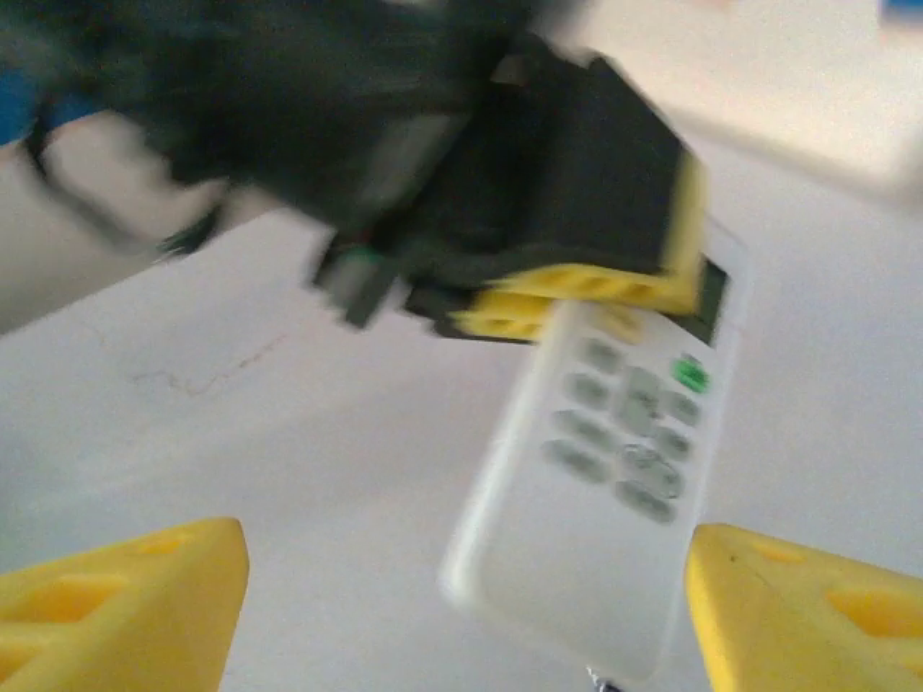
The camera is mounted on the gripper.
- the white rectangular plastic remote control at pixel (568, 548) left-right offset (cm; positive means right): 2.2
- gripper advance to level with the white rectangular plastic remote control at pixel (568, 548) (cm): 2.1
